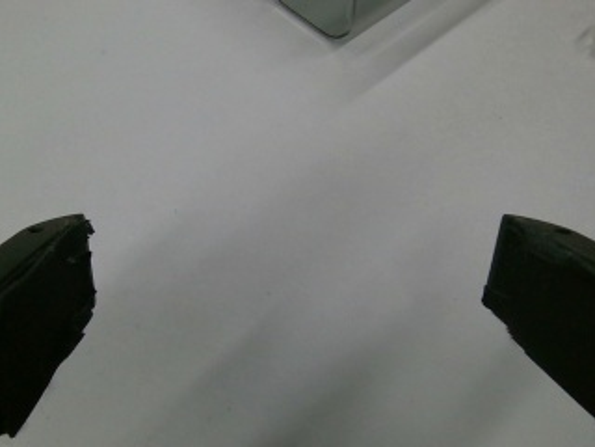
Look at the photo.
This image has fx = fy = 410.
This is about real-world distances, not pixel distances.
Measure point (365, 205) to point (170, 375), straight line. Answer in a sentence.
The vector from point (365, 205) to point (170, 375) has a length of 9.2 centimeters.
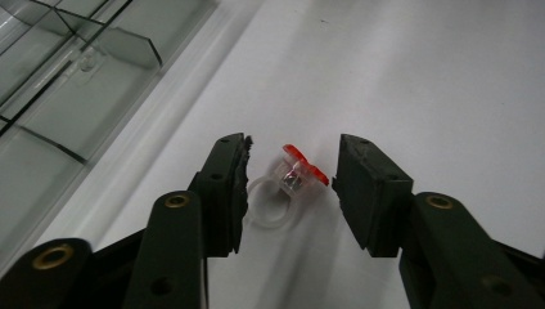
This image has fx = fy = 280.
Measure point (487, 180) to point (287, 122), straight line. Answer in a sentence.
The vector from point (487, 180) to point (287, 122) has a length of 9.0 centimeters.
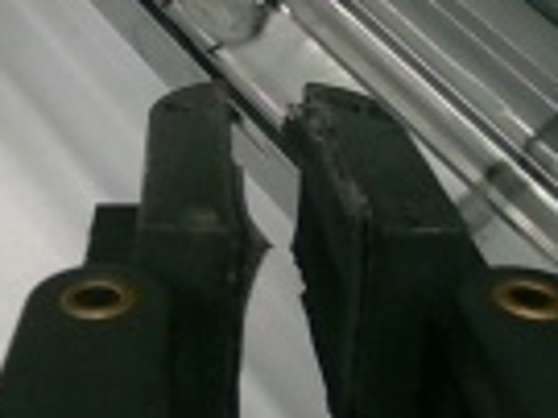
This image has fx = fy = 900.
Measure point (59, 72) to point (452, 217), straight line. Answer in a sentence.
The vector from point (59, 72) to point (452, 217) has a length of 12.1 centimeters.
